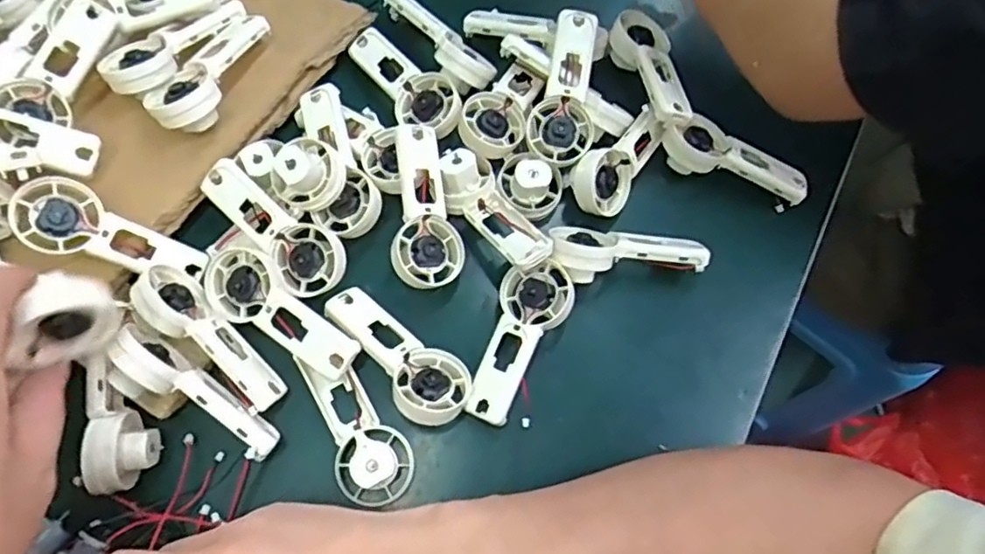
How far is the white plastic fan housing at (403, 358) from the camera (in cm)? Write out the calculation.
Edges: (324, 306), (465, 405)
Actual size ≈ 9.3 cm
Size in pixels = √((465 − 324)² + (405 − 306)²) = 172 px
Focal length ≈ 630 px
Distance = focal length × actual size / size in pixels = 630 × 9.3 / 172 = 34.1 cm
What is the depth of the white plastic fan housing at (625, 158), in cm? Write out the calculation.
Edges: (660, 123), (579, 206)
Actual size ≈ 7.1 cm
Size in pixels = √((660 − 579)² + (206 − 123)²) = 116 px
Distance = focal length × actual size / size in pixels = 630 × 7.1 / 116 = 38.6 cm
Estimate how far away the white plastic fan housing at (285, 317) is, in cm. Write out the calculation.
Edges: (208, 262), (354, 359)
Actual size ≈ 9.4 cm
Size in pixels = √((354 − 208)² + (359 − 262)²) = 175 px
Distance = focal length × actual size / size in pixels = 630 × 9.4 / 175 = 33.8 cm
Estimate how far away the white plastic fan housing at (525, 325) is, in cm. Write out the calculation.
Edges: (555, 263), (467, 413)
Actual size ≈ 9.6 cm
Size in pixels = √((555 − 467)² + (413 − 263)²) = 174 px
Distance = focal length × actual size / size in pixels = 630 × 9.6 / 174 = 34.8 cm
